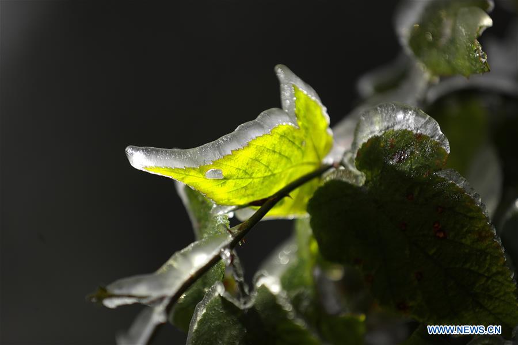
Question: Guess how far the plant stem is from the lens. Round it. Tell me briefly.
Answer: Approximately 20 cm.

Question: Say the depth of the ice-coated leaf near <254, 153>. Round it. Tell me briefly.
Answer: Depth: 20 cm.

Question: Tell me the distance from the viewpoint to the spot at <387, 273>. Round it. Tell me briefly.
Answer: 21 cm.

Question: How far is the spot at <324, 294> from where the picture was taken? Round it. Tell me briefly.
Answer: Roughly 28 cm from the viewpoint.

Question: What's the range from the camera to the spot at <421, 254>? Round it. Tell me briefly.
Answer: Maybe 21 cm.

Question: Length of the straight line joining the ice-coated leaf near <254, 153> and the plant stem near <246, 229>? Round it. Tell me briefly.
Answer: About 2 cm apart.

